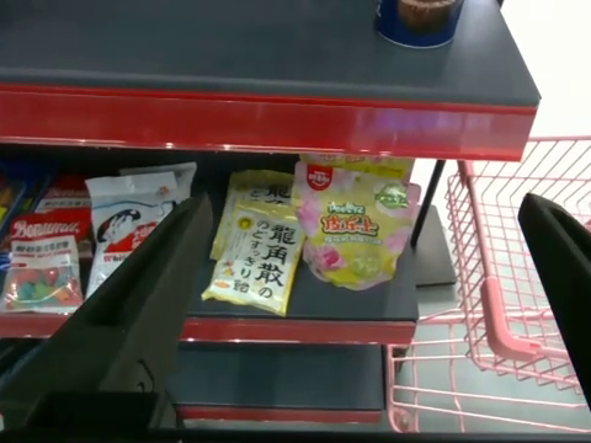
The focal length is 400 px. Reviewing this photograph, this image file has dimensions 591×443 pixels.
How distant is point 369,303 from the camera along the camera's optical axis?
636 mm

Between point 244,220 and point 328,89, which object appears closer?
point 328,89

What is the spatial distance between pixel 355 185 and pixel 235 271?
24.1cm

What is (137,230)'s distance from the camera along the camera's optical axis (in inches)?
26.50

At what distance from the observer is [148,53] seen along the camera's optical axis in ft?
0.989

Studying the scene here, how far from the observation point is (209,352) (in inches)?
39.37

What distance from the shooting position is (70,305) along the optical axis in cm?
64.6

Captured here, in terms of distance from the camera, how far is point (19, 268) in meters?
0.662

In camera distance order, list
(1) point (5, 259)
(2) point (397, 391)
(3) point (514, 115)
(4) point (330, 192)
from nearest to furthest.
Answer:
(3) point (514, 115) < (4) point (330, 192) < (1) point (5, 259) < (2) point (397, 391)

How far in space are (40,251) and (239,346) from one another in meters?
0.500

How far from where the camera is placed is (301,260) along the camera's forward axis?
2.227 ft

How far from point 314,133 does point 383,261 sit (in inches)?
13.99

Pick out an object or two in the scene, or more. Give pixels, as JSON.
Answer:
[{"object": "pink wire cart", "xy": [479, 283]}]

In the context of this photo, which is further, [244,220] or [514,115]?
[244,220]

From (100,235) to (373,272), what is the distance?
1.434 ft

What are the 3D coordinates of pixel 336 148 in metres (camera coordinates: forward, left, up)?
(0.291, -0.030, 0.053)

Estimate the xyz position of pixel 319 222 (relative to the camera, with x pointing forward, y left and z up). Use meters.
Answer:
(0.571, -0.035, -0.001)

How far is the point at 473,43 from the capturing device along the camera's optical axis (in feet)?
1.013
